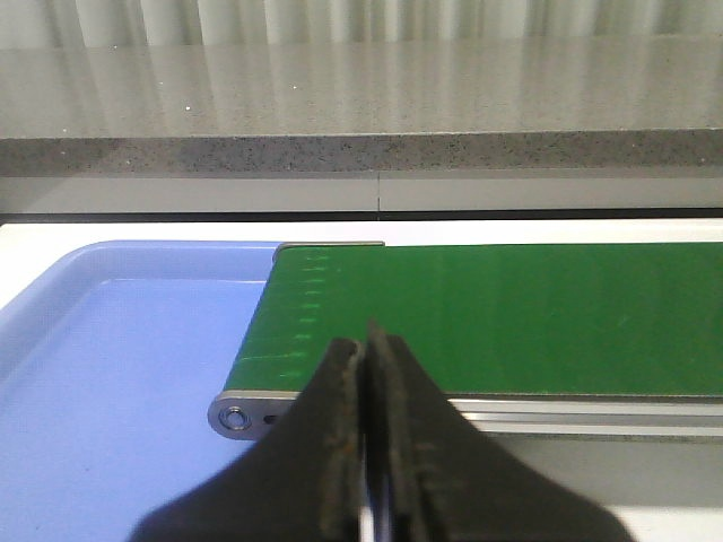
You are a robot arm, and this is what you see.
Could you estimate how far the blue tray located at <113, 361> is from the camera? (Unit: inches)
15.6 inches.
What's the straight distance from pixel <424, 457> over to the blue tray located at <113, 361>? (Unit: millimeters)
378 millimeters.
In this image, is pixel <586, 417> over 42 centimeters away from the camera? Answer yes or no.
No.
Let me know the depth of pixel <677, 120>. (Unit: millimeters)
541 millimeters.
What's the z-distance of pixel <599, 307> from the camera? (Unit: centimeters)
31.8 centimeters.
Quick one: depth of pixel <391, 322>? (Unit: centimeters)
31.6 centimeters.
